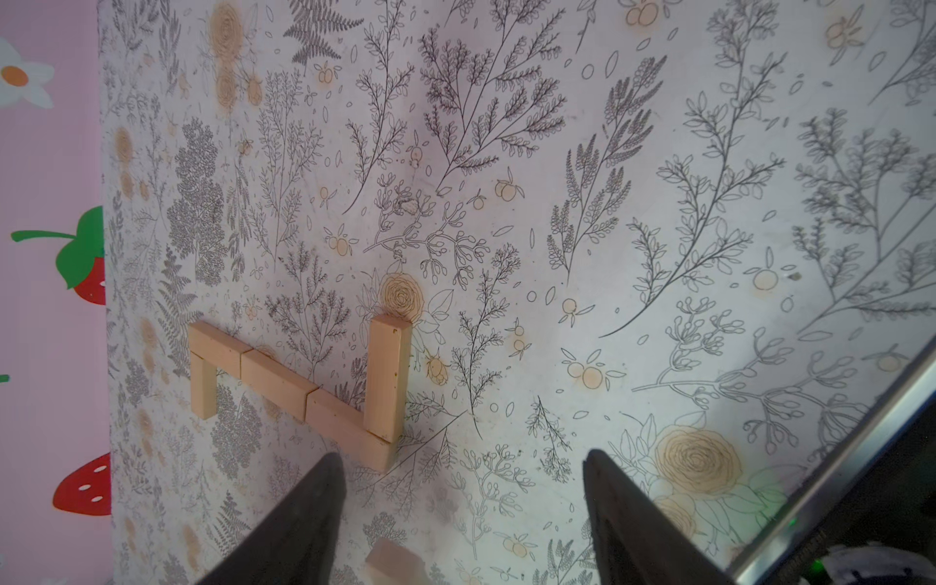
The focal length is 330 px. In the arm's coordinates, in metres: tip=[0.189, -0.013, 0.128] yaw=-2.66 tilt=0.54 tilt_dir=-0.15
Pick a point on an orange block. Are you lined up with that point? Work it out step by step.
Orange block: pixel (336, 421)
Where the gripper would land: (550, 344)
Offset right in the picture ≈ -0.173 m
Offset up in the picture ≈ -0.085 m
Picture right, in the arm's axes = (cos(yaw), sin(yaw)) = (cos(-2.66), sin(-2.66)) = (-0.886, -0.463)
Picture up, in the arm's axes = (-sin(yaw), cos(yaw)) = (0.463, -0.886)
Move = offset right × picture right + offset up × picture up = -0.173 × (-0.886, -0.463) + (-0.085) × (0.463, -0.886) = (0.114, 0.155) m
Goal = tip + move = (0.189, -0.013) + (0.114, 0.155) = (0.303, 0.142) m
Length of the move = √(0.114² + 0.155²) = 0.192 m
Lined up (within 0.02 m)? 0.192 ≥ 0.02, so no
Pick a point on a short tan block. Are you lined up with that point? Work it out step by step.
Short tan block: pixel (203, 370)
Where the gripper would land: (550, 344)
Offset right in the picture ≈ -0.372 m
Offset up in the picture ≈ -0.080 m
Picture right, in the arm's axes = (cos(yaw), sin(yaw)) = (cos(-2.66), sin(-2.66)) = (-0.886, -0.463)
Picture up, in the arm's axes = (-sin(yaw), cos(yaw)) = (0.463, -0.886)
Move = offset right × picture right + offset up × picture up = -0.372 × (-0.886, -0.463) + (-0.080) × (0.463, -0.886) = (0.293, 0.243) m
Goal = tip + move = (0.189, -0.013) + (0.293, 0.243) = (0.482, 0.230) m
Length of the move = √(0.293² + 0.243²) = 0.381 m
Lined up (within 0.02 m)? 0.381 ≥ 0.02, so no
